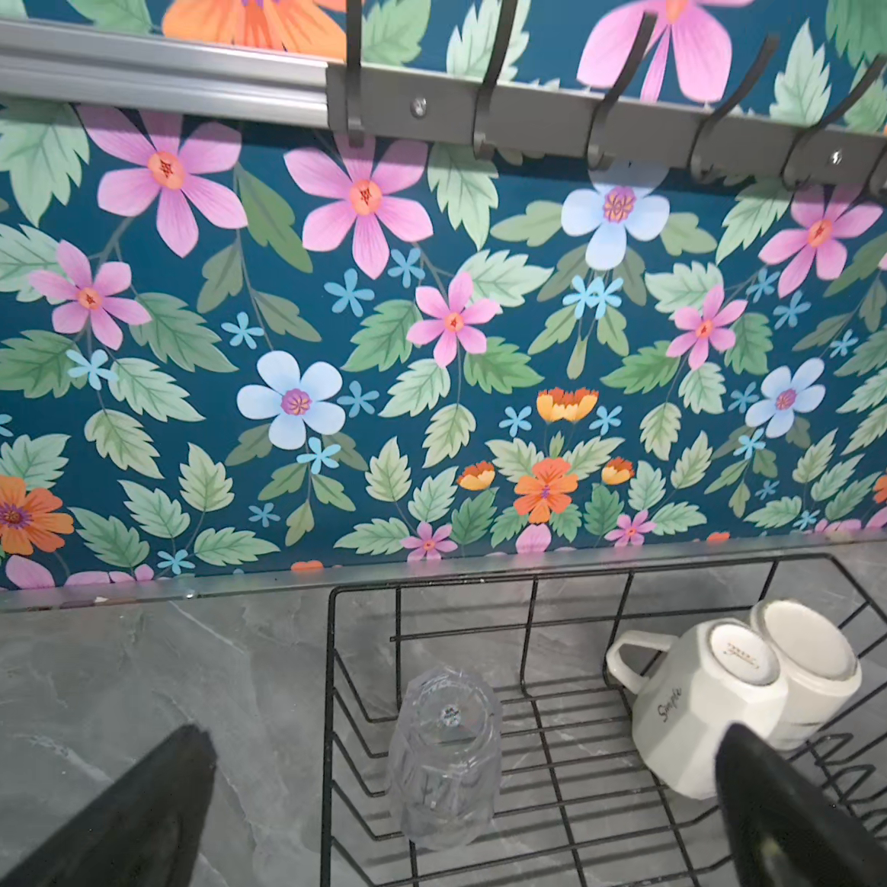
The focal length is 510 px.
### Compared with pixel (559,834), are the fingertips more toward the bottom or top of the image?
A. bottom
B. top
B

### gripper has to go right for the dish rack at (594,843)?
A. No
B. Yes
B

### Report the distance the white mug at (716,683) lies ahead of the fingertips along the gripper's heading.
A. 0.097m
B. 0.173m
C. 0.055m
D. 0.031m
B

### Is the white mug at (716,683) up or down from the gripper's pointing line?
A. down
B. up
A

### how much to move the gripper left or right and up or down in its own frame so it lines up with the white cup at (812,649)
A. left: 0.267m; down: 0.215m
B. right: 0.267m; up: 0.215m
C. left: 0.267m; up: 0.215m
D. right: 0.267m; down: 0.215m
D

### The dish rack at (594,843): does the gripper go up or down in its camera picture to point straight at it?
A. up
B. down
B

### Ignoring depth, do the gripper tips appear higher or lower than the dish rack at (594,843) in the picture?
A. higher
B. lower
A

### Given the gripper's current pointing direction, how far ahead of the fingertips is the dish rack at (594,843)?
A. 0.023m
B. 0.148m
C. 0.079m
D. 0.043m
B

